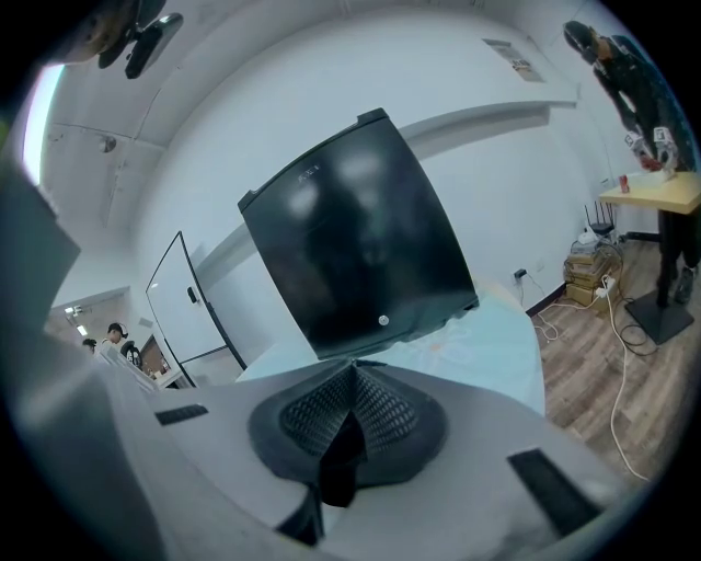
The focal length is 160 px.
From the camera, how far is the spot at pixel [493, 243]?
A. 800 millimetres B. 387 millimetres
A.
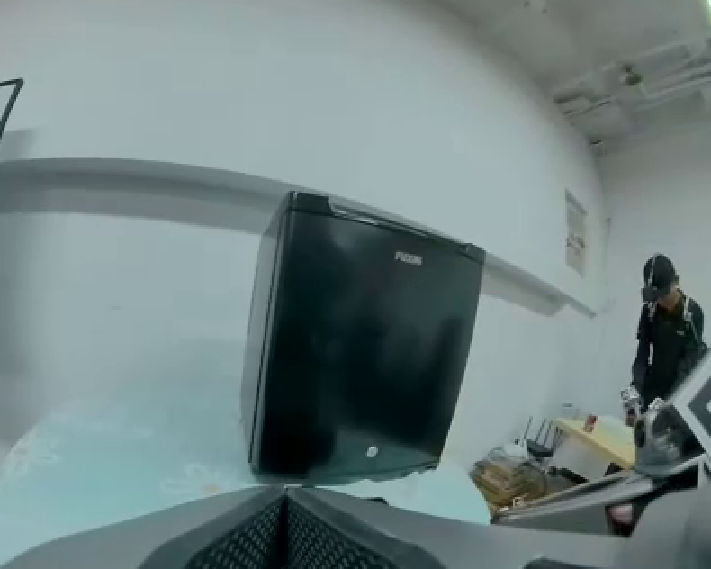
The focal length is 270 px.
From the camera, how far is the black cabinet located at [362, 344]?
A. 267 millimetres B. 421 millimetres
B.
